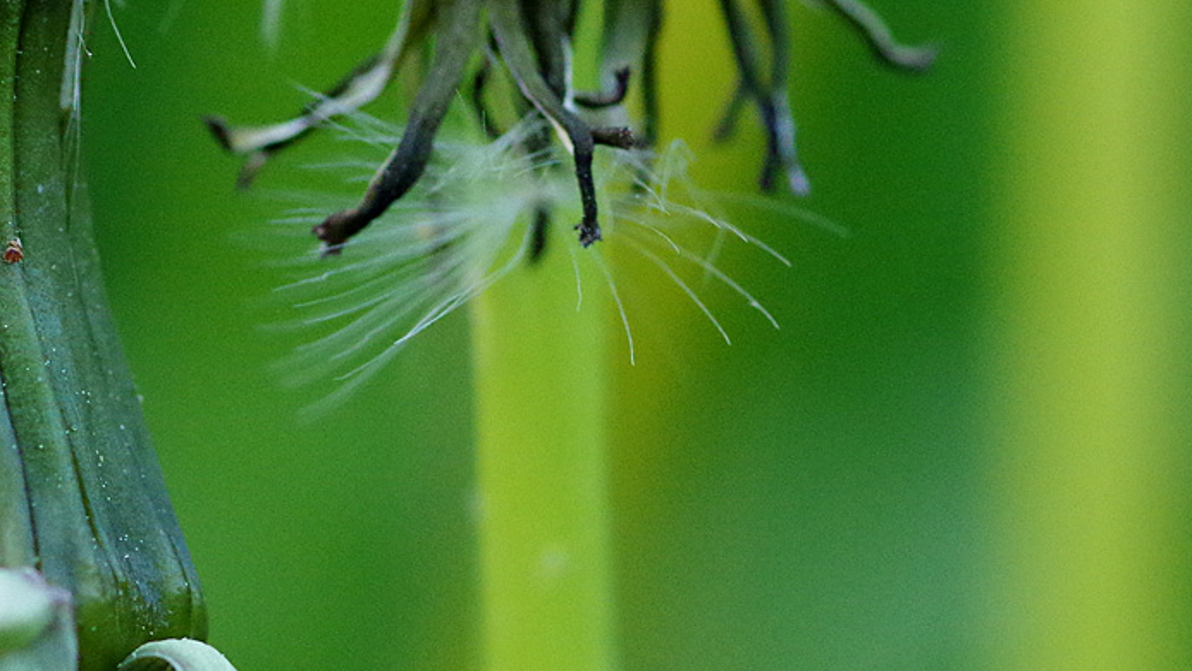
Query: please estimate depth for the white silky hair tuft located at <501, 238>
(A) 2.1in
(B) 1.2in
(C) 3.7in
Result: (C)
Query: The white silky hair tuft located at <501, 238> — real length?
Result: 0.5in.
